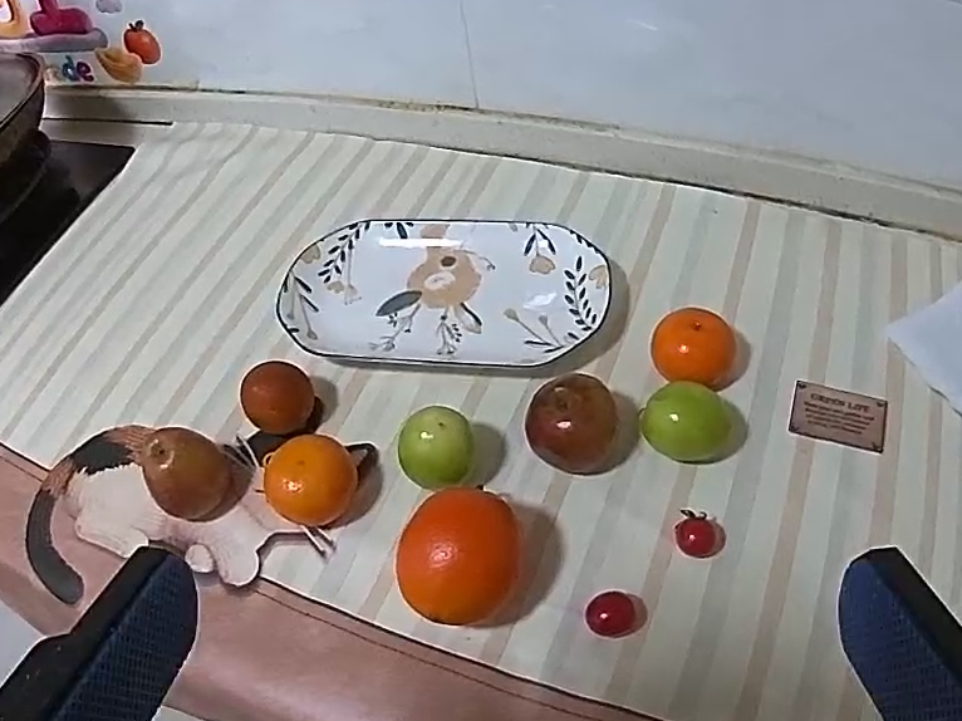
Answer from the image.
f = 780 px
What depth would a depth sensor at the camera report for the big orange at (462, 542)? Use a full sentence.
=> Relative to the camera, the big orange at (462, 542) sits at a depth of 43.7 cm.
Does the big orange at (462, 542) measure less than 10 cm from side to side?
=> Yes.
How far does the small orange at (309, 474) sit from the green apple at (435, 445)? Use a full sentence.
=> The 3D distance between the green apple at (435, 445) and the small orange at (309, 474) comes to 8.6 cm.
